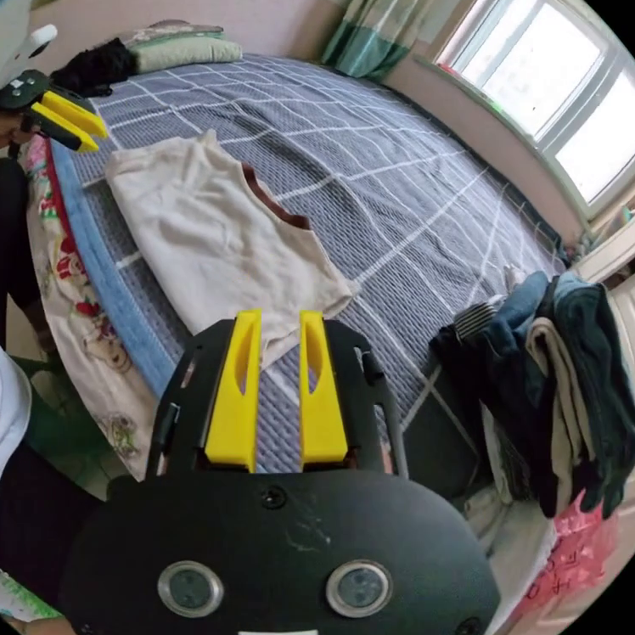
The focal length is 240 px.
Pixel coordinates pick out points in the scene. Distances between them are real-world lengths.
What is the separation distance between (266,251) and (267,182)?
14.1cm

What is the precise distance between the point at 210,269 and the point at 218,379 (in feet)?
0.597

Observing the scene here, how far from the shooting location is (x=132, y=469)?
148mm

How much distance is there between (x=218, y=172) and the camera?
0.277 m

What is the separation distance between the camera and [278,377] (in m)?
0.224

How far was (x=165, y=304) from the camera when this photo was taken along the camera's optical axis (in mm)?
199

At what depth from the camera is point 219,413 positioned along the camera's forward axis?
0.218 feet

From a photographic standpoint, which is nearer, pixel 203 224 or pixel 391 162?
pixel 203 224

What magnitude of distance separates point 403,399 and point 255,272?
227mm

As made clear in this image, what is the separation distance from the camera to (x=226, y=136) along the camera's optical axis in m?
0.335

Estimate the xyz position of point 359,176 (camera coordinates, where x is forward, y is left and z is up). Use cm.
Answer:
(43.7, -9.2, 28.9)

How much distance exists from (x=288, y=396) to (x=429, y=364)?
20.1 centimetres

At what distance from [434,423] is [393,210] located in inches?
14.46

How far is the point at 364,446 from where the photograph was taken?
0.062 meters

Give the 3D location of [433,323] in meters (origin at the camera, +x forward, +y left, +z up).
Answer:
(0.339, -0.176, -0.010)

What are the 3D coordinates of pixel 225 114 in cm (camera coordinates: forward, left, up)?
(36.2, 18.1, 42.8)

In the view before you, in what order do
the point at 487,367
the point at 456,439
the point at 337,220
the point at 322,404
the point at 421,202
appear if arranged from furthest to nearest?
the point at 421,202, the point at 337,220, the point at 456,439, the point at 487,367, the point at 322,404

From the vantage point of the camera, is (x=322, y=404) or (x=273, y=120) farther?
(x=273, y=120)

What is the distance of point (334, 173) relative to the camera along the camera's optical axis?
1.224ft

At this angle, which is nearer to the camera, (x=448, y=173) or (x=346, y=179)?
(x=346, y=179)

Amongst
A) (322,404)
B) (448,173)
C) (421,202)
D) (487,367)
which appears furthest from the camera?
(448,173)

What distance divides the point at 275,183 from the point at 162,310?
25.2 cm

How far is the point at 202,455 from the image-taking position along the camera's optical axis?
0.183ft
